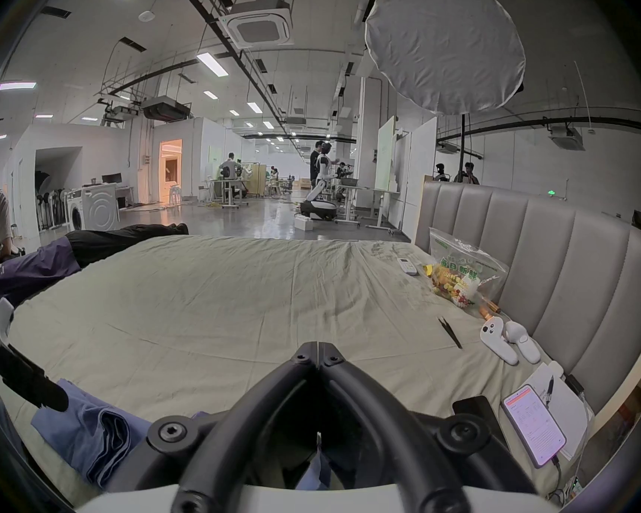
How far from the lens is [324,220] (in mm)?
4106

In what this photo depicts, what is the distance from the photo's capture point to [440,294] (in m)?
0.56

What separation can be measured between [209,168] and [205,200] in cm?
121.0

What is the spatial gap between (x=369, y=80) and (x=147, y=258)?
6801mm

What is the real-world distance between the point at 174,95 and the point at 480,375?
335.61 inches

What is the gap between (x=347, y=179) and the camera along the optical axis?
12.937 feet

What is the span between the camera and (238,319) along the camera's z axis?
1.399 ft

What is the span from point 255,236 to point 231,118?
6.26m

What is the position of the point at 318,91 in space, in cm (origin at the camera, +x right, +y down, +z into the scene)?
(-5.1, -571.6, 591.6)

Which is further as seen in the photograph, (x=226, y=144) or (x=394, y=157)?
(x=226, y=144)

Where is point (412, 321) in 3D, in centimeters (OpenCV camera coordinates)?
(21.8, 15.5, 45.7)

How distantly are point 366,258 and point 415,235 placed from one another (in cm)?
41.0

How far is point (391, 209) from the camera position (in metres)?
4.08

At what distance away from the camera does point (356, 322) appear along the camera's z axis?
45.4 cm

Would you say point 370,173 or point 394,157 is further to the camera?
point 370,173

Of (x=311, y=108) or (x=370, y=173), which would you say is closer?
(x=370, y=173)

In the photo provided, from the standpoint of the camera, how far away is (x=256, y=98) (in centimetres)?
571.6

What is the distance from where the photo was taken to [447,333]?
0.41m

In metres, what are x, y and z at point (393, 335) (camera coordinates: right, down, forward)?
(0.155, 0.168, 0.412)

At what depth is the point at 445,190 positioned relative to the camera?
2.574 ft

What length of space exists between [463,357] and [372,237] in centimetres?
300.8

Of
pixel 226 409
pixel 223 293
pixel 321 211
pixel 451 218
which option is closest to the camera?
pixel 226 409

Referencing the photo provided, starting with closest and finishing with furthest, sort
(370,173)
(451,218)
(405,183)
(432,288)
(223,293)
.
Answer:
(223,293)
(432,288)
(451,218)
(405,183)
(370,173)
